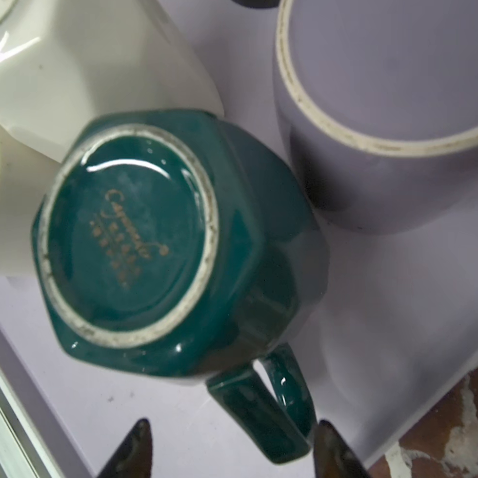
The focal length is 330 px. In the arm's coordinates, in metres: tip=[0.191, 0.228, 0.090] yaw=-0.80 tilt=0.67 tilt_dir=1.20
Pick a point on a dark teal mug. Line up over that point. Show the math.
Dark teal mug: at (158, 245)
Where the gripper would land: (234, 430)
Error right in the picture ≈ -0.006 m
Error up in the picture ≈ 0.048 m
Picture right, in the arm's axes = (cos(yaw), sin(yaw)) = (cos(-0.80), sin(-0.80)) = (0.697, -0.717)
Picture up, in the arm's axes = (-sin(yaw), cos(yaw)) = (0.717, 0.697)
Move = error right × picture right + error up × picture up = -0.006 × (0.697, -0.717) + 0.048 × (0.717, 0.697) = (0.030, 0.038) m
New position = tip + move = (0.191, 0.228) + (0.030, 0.038) = (0.221, 0.266) m
Length of the move = √(0.030² + 0.038²) = 0.048 m
Lined up already (within 0.02 m)? 0.048 ≥ 0.02, so no
